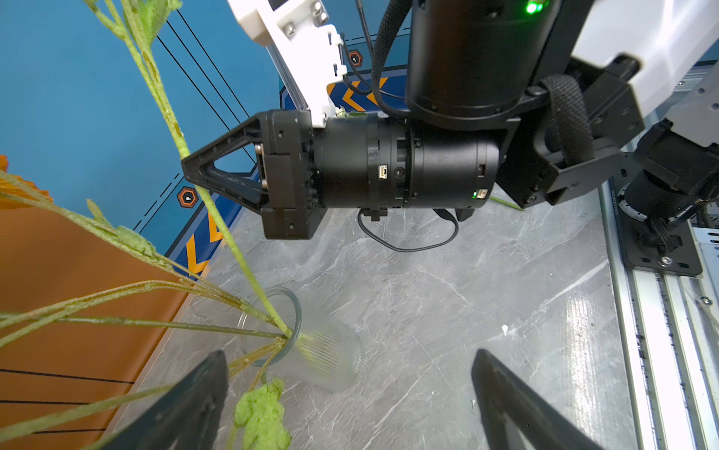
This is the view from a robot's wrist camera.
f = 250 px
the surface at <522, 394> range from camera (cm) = 7.2
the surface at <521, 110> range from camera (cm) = 12.1
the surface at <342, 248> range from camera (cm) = 49.7
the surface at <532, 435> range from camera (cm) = 6.8
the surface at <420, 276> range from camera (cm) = 42.1
